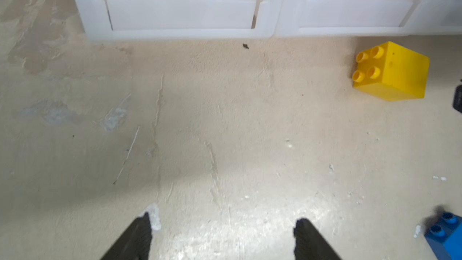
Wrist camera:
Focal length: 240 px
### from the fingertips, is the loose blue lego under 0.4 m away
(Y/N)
Y

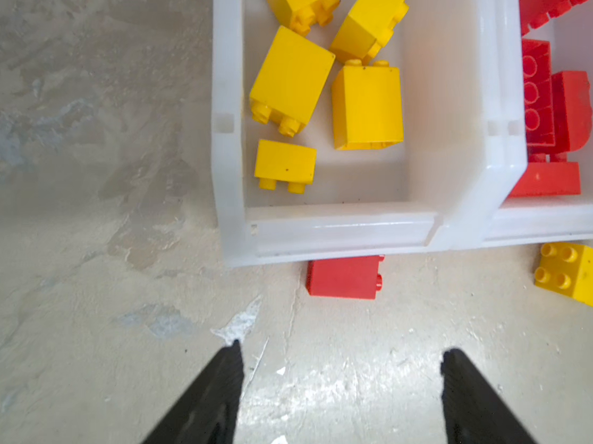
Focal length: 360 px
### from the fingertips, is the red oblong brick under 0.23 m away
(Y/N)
Y

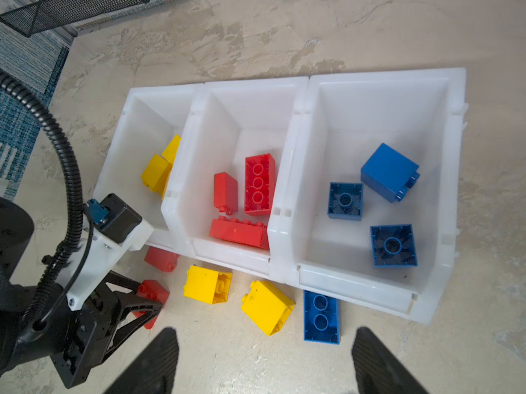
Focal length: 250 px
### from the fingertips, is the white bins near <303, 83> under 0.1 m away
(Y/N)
N

